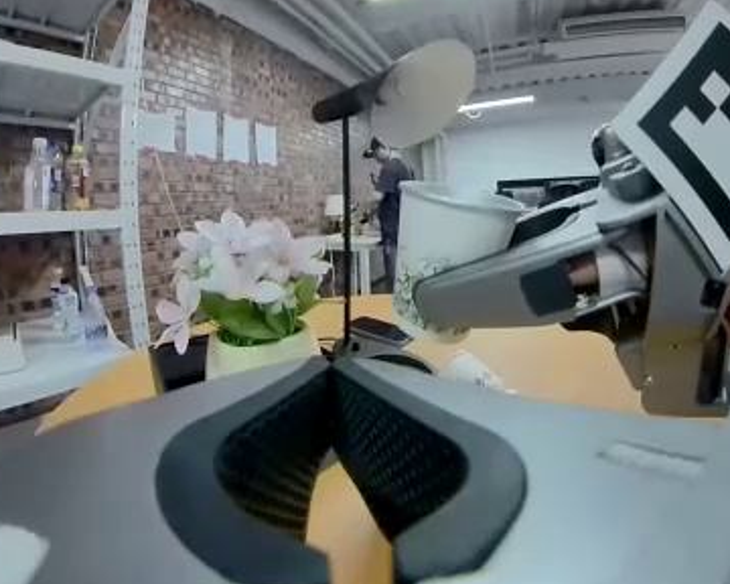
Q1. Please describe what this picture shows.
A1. A robotic gripper is seen in the foreground at a wooden table with potted pink-white flowers and a lamp, while another gripper holds a white patterned cup and a person stands in the background near a brick wall.

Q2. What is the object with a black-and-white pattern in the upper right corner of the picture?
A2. It is a flat white panel bearing a black square pattern, resembling a fiducial marker.

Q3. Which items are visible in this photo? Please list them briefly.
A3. Robot grippers, cup, potted flowers, lamp, table, shelves, bottles, person, brick wall.

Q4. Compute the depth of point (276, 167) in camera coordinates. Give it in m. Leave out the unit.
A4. 2.0

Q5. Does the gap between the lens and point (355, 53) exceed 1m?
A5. yep

